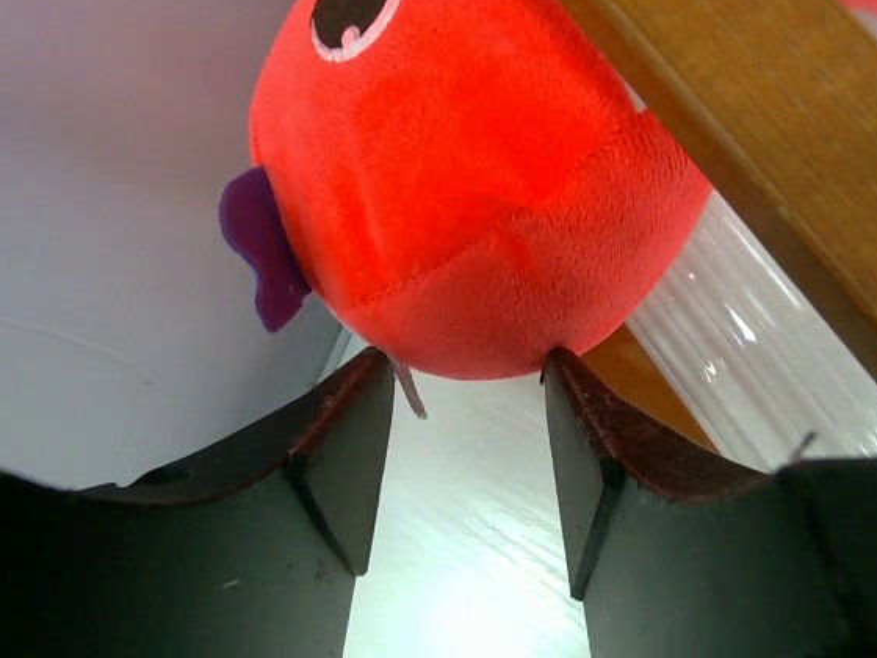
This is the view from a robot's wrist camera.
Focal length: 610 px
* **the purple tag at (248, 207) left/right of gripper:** Left.
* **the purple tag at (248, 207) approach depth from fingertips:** 0.6 cm.
